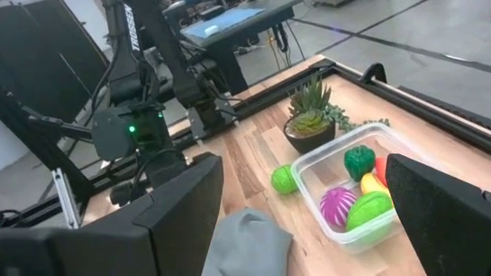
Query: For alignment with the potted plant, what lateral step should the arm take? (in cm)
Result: right 4.9 cm
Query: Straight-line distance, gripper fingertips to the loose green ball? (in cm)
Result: 39.6 cm
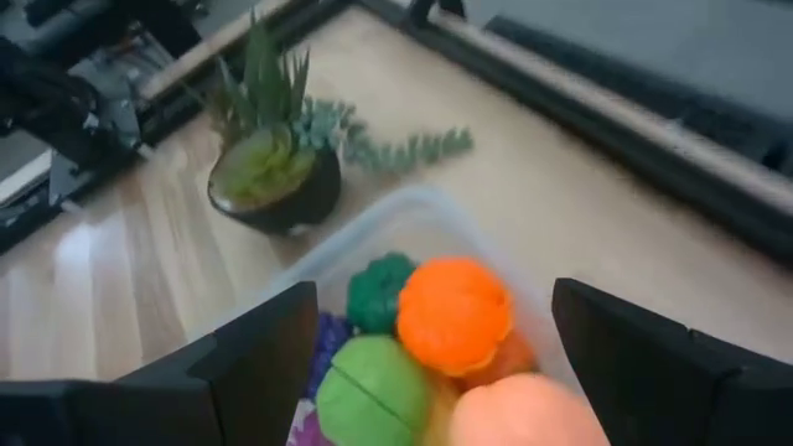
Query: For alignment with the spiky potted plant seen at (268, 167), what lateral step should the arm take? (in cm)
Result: left 9.7 cm
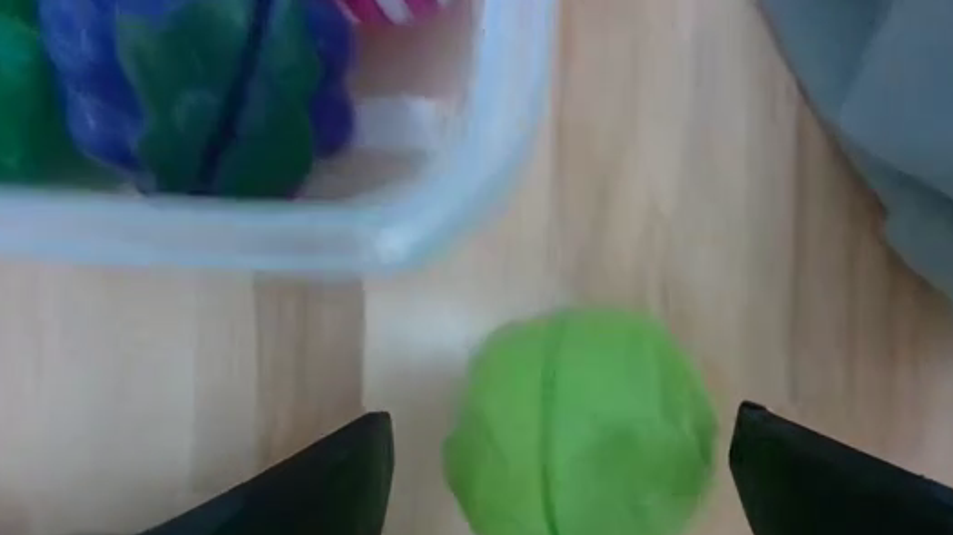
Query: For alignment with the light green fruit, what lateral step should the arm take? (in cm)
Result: right 0.3 cm
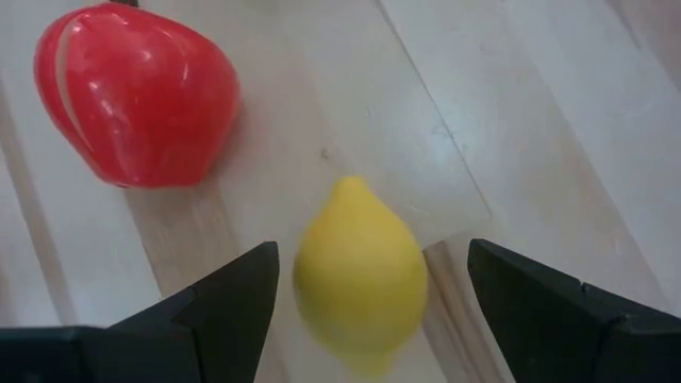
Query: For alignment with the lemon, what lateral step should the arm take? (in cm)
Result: left 0.5 cm
